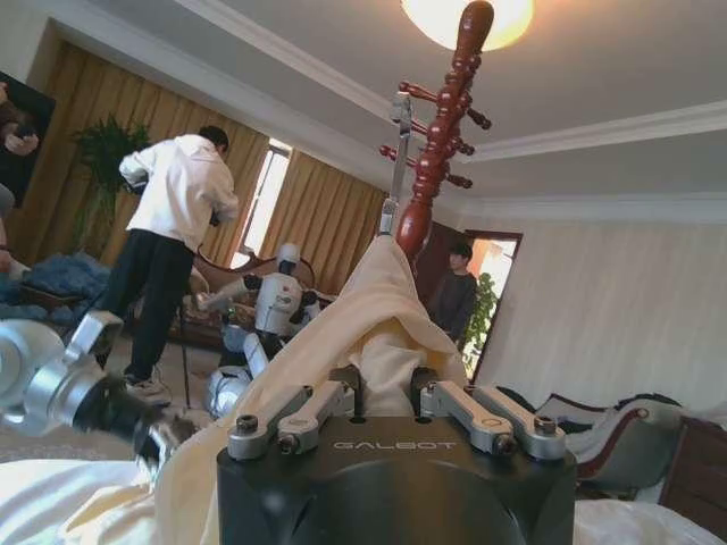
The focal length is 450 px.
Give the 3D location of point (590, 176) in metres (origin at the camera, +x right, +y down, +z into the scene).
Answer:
(1.955, -0.836, 3.727)

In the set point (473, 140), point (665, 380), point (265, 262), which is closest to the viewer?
point (665, 380)

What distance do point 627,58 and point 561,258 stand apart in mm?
2292

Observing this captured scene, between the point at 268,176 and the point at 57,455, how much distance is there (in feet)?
13.319

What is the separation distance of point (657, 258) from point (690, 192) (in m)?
0.552

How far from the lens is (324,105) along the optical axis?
4.165 meters

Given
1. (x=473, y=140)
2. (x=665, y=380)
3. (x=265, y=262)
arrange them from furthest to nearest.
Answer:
(x=265, y=262)
(x=473, y=140)
(x=665, y=380)

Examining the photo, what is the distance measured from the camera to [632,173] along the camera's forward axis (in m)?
3.424

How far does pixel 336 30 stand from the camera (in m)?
3.035

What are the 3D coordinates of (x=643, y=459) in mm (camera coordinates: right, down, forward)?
(1857, 1199, 2866)

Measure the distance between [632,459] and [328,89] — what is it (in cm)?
354.1

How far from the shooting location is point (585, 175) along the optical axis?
3762 millimetres

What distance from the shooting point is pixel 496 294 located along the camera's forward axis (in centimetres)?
495.0

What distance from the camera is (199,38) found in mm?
3578

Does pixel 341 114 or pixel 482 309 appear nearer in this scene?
pixel 341 114

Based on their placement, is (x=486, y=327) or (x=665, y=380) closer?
(x=665, y=380)

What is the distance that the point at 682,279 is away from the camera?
11.092 feet

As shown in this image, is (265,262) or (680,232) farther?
(265,262)

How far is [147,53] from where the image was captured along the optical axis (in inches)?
153.46

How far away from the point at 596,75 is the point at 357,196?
349.6 cm

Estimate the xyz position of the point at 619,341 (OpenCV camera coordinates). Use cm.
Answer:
(215.4, 54.3, 363.8)

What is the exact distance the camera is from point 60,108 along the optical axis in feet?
13.288

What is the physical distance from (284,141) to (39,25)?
2299mm
